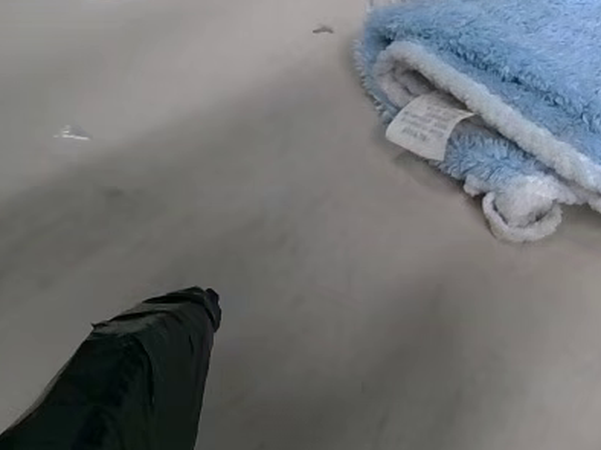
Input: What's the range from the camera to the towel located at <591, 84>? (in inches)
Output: About 7.0 inches.
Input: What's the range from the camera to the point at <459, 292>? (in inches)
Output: About 6.1 inches.
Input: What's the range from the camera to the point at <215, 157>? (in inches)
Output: About 7.2 inches.
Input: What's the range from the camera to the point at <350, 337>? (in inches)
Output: About 5.7 inches.
